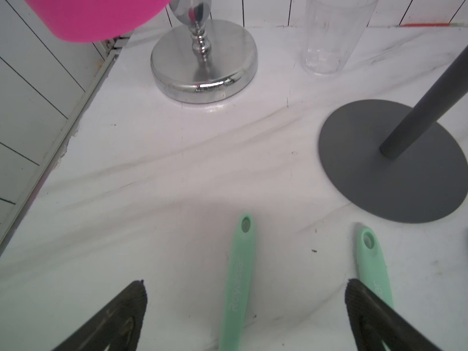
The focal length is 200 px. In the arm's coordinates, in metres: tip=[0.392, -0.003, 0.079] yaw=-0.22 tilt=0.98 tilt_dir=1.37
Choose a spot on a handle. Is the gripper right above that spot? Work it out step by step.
Handle: pixel (237, 288)
Going straight down, the gripper lands at: (245, 290)
Offset right in the picture ≈ -0.006 m
Offset up in the picture ≈ 0.001 m
Picture right, in the arm's axes = (cos(yaw), sin(yaw)) = (cos(-0.22), sin(-0.22)) = (0.976, -0.218)
Picture up, in the arm's axes = (-sin(yaw), cos(yaw)) = (0.218, 0.976)
Move = offset right · picture right + offset up · picture up = -0.006 · (0.976, -0.218) + 0.001 · (0.218, 0.976) = (-0.006, 0.002) m
Target = tip + move = (0.392, -0.003) + (-0.006, 0.002) = (0.386, -0.001) m
Length of the move = √((-0.006)² + 0.002²) = 0.006 m
Lined up (within 0.02 m)? 0.006 < 0.02, so yes
